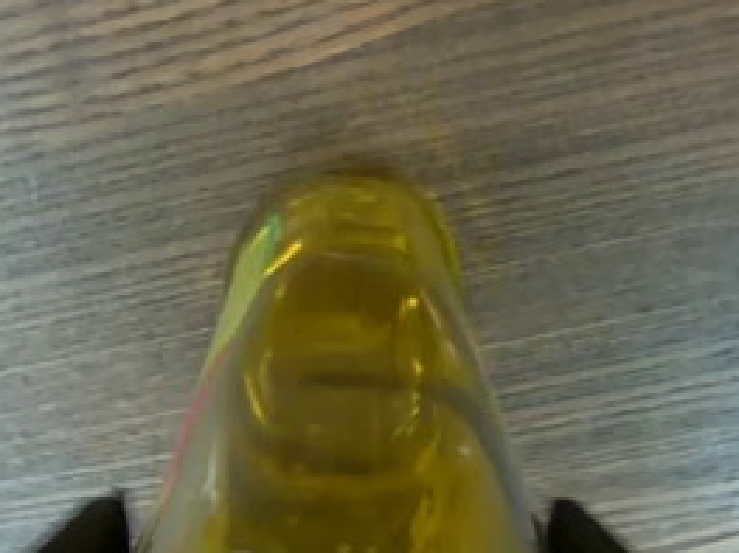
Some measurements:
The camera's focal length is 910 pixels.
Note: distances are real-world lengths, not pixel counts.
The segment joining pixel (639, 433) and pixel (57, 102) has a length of 138 millimetres.
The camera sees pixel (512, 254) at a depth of 186 millimetres.
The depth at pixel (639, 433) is 196 millimetres.
